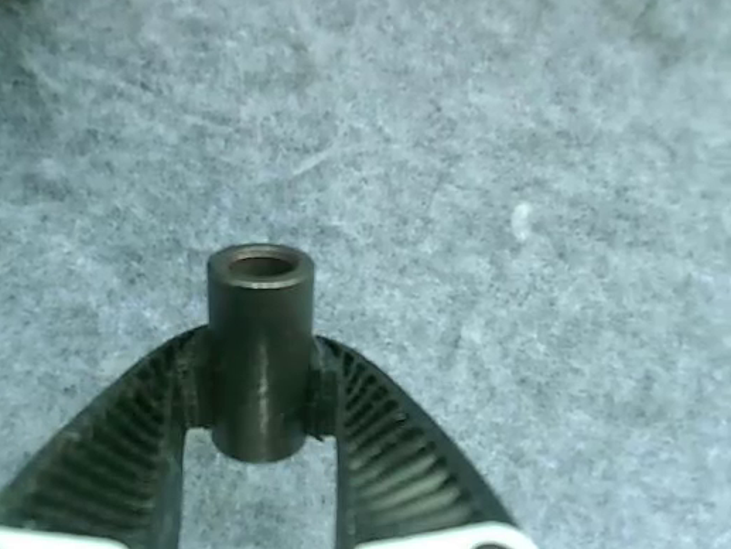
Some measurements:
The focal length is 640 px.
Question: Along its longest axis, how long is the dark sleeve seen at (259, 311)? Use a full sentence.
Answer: The estimated length of the dark sleeve seen at (259, 311) is 3.9 cm.

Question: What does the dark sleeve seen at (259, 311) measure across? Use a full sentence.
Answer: The breadth of the dark sleeve seen at (259, 311) is about 1.7 cm.

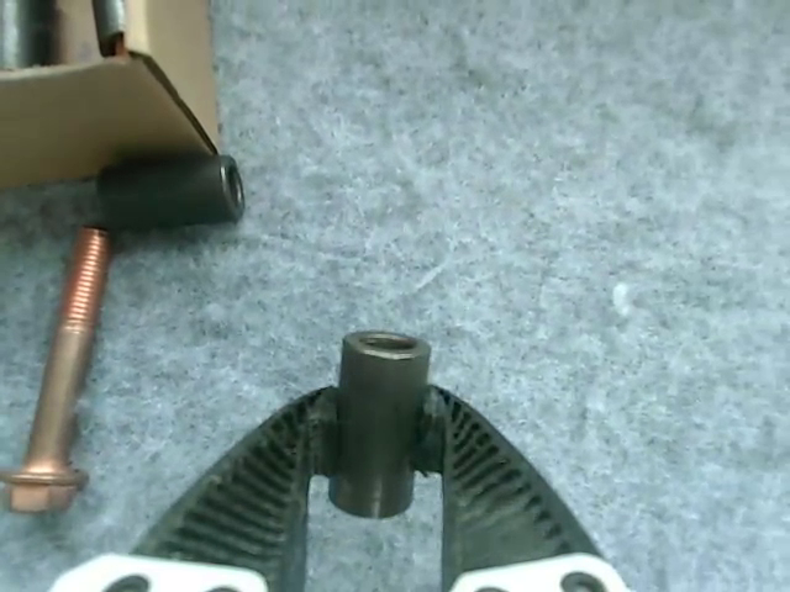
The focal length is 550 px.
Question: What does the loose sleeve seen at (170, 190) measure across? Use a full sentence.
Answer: The breadth of the loose sleeve seen at (170, 190) is about 2.0 cm.

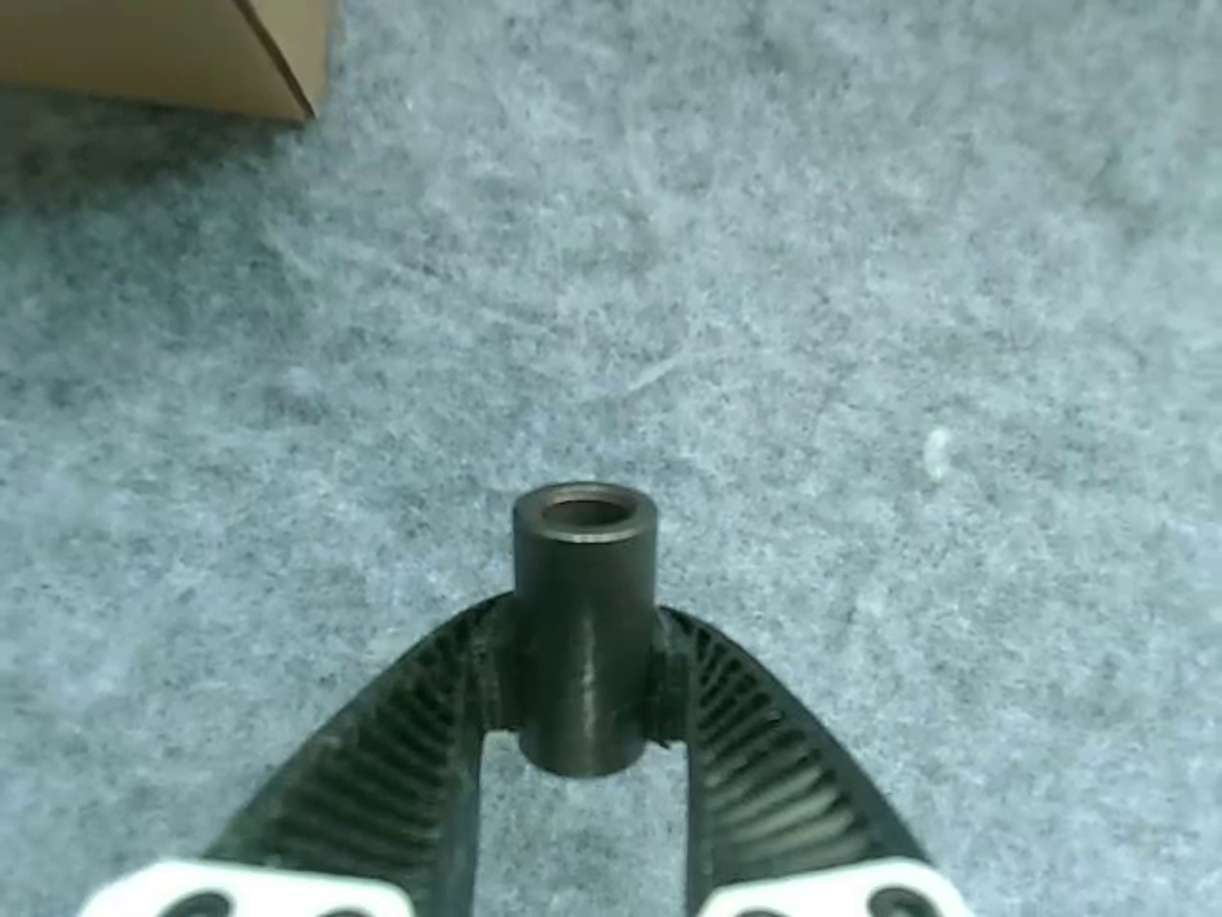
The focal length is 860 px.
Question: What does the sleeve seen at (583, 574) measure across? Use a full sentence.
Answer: The breadth of the sleeve seen at (583, 574) is about 1.7 cm.

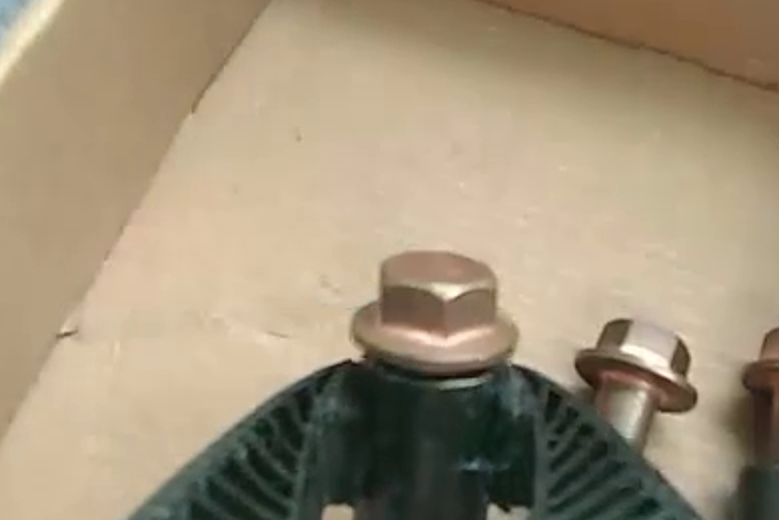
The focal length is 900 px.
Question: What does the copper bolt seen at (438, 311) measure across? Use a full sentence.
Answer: The breadth of the copper bolt seen at (438, 311) is about 1.8 cm.

